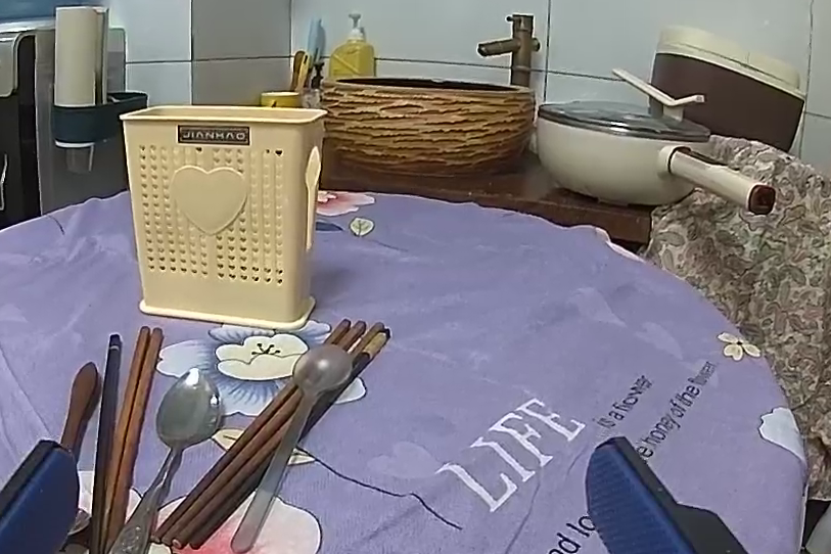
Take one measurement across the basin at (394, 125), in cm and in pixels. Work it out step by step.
Physical span ≈ 14.8 cm
Edge pixels: (427, 174), (429, 80)
Span in the image = √((429 − 427)² + (174 − 80)²) = 94 px
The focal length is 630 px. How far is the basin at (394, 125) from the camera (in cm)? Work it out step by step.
Depth = focal length × physical span / span in the image = 630 × 14.8 / 94 = 99.2 cm
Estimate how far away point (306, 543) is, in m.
0.254
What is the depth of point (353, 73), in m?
1.309
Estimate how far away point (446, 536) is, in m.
0.253
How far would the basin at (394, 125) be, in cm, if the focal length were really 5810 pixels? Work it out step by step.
Depth = focal length × physical span / span in the image = 5810 × 14.8 / 94 = 914.8 cm
